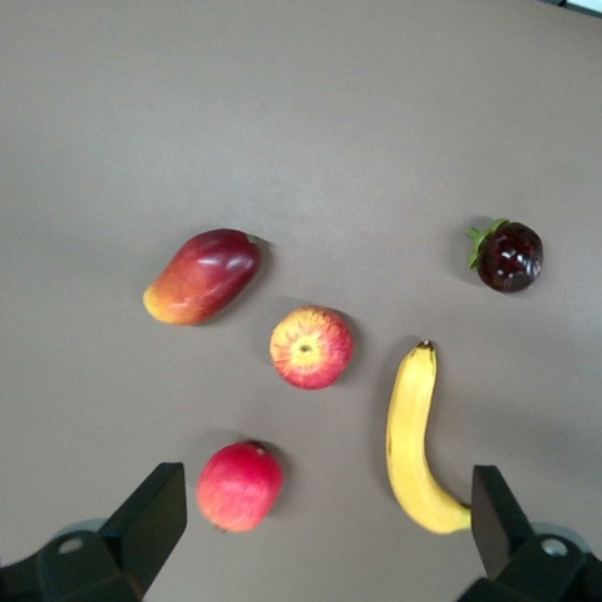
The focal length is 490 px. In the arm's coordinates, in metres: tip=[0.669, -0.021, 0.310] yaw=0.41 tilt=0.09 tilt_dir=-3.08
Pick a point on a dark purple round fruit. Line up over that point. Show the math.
Dark purple round fruit: pixel (506, 257)
Where the gripper would land: (375, 350)
Offset right in the image ≈ 0.115 m
Offset up in the image ≈ 0.086 m
Image right, in the arm's axes = (cos(yaw), sin(yaw)) = (cos(0.41), sin(0.41)) = (0.917, 0.399)
Image up, in the arm's axes = (-sin(yaw), cos(yaw)) = (-0.399, 0.917)
Move = offset right × image right + offset up × image up = 0.115 × (0.917, 0.399) + 0.086 × (-0.399, 0.917) = (0.071, 0.125) m
Goal = tip + move = (0.669, -0.021) + (0.071, 0.125) = (0.740, 0.104) m
Length of the move = √(0.071² + 0.125²) = 0.144 m
Lined up to begin with (within 0.02 m)? 0.144 ≥ 0.02, so no
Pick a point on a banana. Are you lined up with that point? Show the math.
Banana: pixel (410, 439)
Where the gripper would land: (375, 350)
Offset right in the image ≈ 0.033 m
Offset up in the image ≈ -0.077 m
Image right, in the arm's axes = (cos(yaw), sin(yaw)) = (cos(0.41), sin(0.41)) = (0.917, 0.399)
Image up, in the arm's axes = (-sin(yaw), cos(yaw)) = (-0.399, 0.917)
Move = offset right × image right + offset up × image up = 0.033 × (0.917, 0.399) + (-0.077) × (-0.399, 0.917) = (0.061, -0.057) m
Goal = tip + move = (0.669, -0.021) + (0.061, -0.057) = (0.730, -0.078) m
Length of the move = √(0.061² + (-0.057)²) = 0.083 m
Lined up (within 0.02 m)? 0.083 ≥ 0.02, so no
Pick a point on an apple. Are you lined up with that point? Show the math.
Apple: pixel (311, 346)
Where the gripper would land: (375, 350)
Offset right in the image ≈ -0.052 m
Offset up in the image ≈ 0.013 m
Image right, in the arm's axes = (cos(yaw), sin(yaw)) = (cos(0.41), sin(0.41)) = (0.917, 0.399)
Image up, in the arm's axes = (-sin(yaw), cos(yaw)) = (-0.399, 0.917)
Move = offset right × image right + offset up × image up = -0.052 × (0.917, 0.399) + 0.013 × (-0.399, 0.917) = (-0.053, -0.009) m
Goal = tip + move = (0.669, -0.021) + (-0.053, -0.009) = (0.616, -0.030) m
Length of the move = √((-0.053)² + (-0.009)²) = 0.054 m
Lined up (within 0.02 m)? 0.054 ≥ 0.02, so no
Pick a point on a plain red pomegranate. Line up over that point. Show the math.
Plain red pomegranate: pixel (238, 485)
Where the gripper would land: (375, 350)
Offset right in the image ≈ -0.123 m
Offset up in the image ≈ -0.115 m
Image right, in the arm's axes = (cos(yaw), sin(yaw)) = (cos(0.41), sin(0.41)) = (0.917, 0.399)
Image up, in the arm's axes = (-sin(yaw), cos(yaw)) = (-0.399, 0.917)
Move = offset right × image right + offset up × image up = -0.123 × (0.917, 0.399) + (-0.115) × (-0.399, 0.917) = (-0.067, -0.155) m
Goal = tip + move = (0.669, -0.021) + (-0.067, -0.155) = (0.602, -0.176) m
Length of the move = √((-0.067)² + (-0.155)²) = 0.169 m
Lined up to begin with (within 0.02 m)? 0.169 ≥ 0.02, so no
